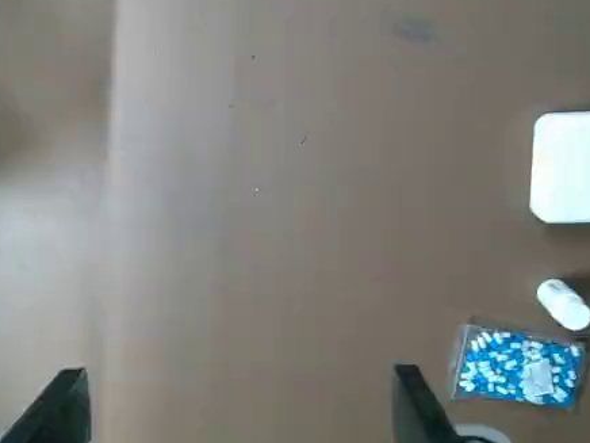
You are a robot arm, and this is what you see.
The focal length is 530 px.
<question>Give an estimate of the distance between the point at column 518, row 363 and the white case at column 579, row 167.</question>
<answer>0.233 m</answer>
<question>which is nearer, the blue pill packet at column 518, row 366 or the white case at column 579, row 167</question>
<answer>the white case</answer>
<question>Please report the distance between the lens and the point at column 417, row 15.</question>
<answer>0.510 m</answer>
<question>What's the distance from my viewpoint to the point at column 159, row 419?</question>
<answer>0.671 m</answer>
